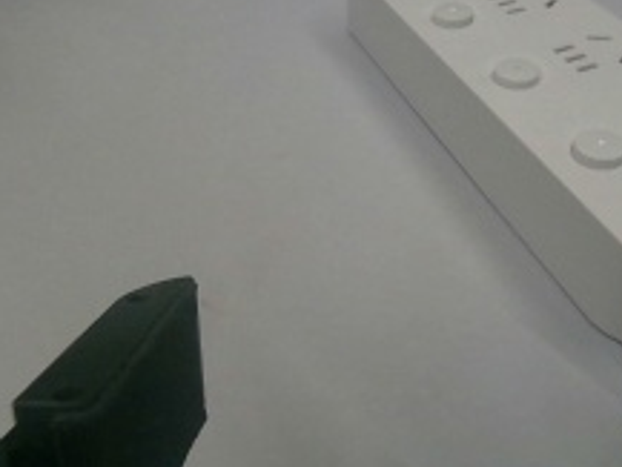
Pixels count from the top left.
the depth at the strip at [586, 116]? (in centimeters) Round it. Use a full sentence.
The range from the camera to the strip at [586, 116] is 18 centimeters.

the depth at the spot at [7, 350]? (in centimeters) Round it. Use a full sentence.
The range from the camera to the spot at [7, 350] is 18 centimeters.

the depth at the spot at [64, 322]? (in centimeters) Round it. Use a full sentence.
The range from the camera to the spot at [64, 322] is 18 centimeters.

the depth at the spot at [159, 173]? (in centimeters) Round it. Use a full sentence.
The range from the camera to the spot at [159, 173] is 23 centimeters.

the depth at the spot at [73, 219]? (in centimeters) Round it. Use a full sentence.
The range from the camera to the spot at [73, 219] is 21 centimeters.

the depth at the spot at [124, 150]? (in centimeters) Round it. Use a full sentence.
The range from the camera to the spot at [124, 150] is 24 centimeters.

